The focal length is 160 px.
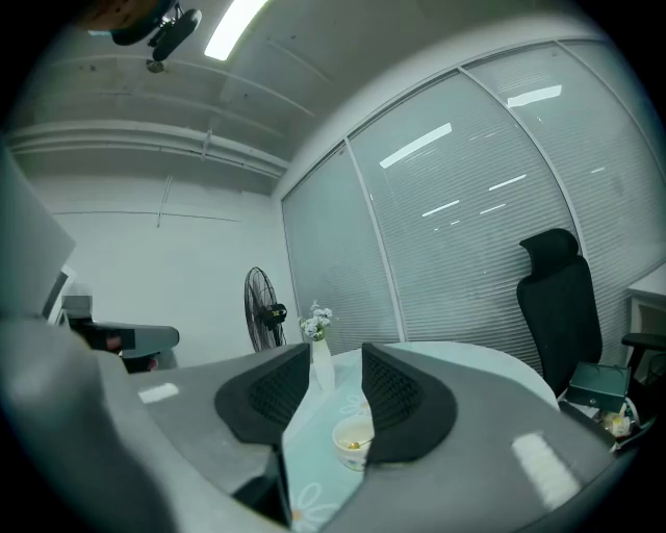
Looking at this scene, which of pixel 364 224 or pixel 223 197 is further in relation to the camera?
pixel 223 197

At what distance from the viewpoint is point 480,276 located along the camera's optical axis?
606mm

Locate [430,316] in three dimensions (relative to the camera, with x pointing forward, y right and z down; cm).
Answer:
(77.3, 53.5, 28.8)

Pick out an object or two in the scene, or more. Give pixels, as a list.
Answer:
- cup [352, 443]

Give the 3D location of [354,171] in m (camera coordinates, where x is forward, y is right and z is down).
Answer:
(1.108, 0.157, -0.728)

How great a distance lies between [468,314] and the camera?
0.636 m

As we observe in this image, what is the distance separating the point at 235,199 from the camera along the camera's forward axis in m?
1.676

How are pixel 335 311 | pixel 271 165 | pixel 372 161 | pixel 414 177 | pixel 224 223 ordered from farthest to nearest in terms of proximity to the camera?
pixel 271 165
pixel 224 223
pixel 335 311
pixel 372 161
pixel 414 177

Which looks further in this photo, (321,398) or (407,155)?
(407,155)

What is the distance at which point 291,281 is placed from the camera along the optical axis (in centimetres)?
166.8

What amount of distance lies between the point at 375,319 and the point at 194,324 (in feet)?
4.939

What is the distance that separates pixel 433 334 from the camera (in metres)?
0.753

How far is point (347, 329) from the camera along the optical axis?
117.7 centimetres

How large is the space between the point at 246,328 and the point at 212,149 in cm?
184.4

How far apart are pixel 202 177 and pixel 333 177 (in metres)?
1.603

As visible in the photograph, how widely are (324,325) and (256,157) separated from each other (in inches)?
74.98

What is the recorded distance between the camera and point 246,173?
1.871 m

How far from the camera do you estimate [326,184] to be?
51.84 inches
